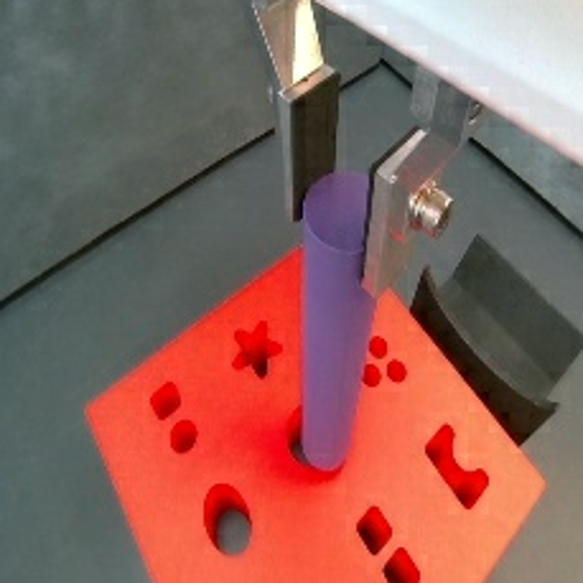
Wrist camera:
Q1. If you nudge a selection box from the long purple cylinder at pixel <337, 314> to the red block at pixel <431, 492> on this image using arrow keys, do you press right or left?
A1. right

Q2. Under the rule 'ignore the red block at pixel <431, 492> unless it is the farther of it and the long purple cylinder at pixel <337, 314> from the lens', is the red block at pixel <431, 492> ignored?
A2. no

Q3. A list sorted from nearest to farthest from the camera puts the long purple cylinder at pixel <337, 314> before the red block at pixel <431, 492>. Is that order correct or wrong?
A3. correct

Q4. When pixel columns are numbered from the left, which object has the smaller column index, the red block at pixel <431, 492> or the long purple cylinder at pixel <337, 314>?
A4. the long purple cylinder

